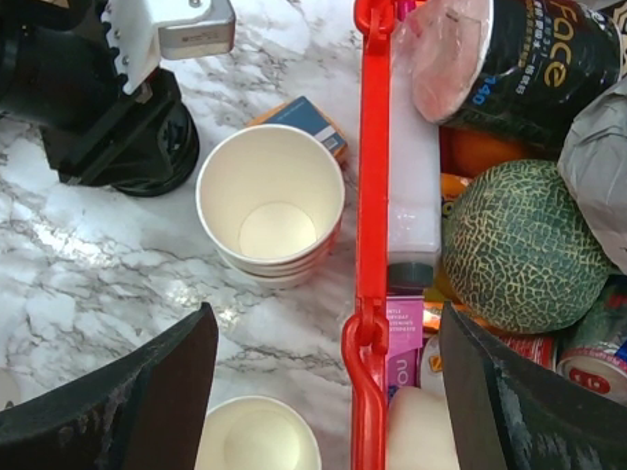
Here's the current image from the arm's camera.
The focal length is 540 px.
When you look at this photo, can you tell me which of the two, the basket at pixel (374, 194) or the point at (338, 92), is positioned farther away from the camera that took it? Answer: the point at (338, 92)
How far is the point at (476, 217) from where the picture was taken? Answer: 34.3 cm
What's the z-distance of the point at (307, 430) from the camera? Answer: 34.3 cm
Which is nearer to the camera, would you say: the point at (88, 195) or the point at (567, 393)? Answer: the point at (567, 393)
